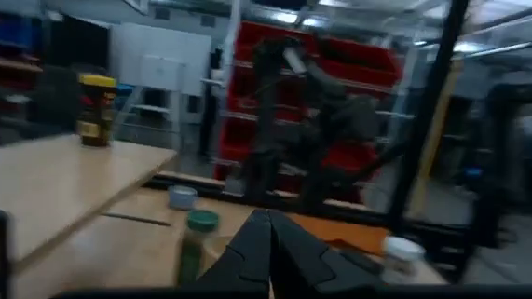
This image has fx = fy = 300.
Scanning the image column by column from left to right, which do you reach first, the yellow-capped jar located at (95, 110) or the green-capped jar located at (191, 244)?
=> the yellow-capped jar
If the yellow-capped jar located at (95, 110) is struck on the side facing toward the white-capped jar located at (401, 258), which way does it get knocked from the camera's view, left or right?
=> left
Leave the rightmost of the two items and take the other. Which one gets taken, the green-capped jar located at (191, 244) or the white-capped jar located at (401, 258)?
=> the green-capped jar
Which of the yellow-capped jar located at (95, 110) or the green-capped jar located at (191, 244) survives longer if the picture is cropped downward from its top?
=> the green-capped jar
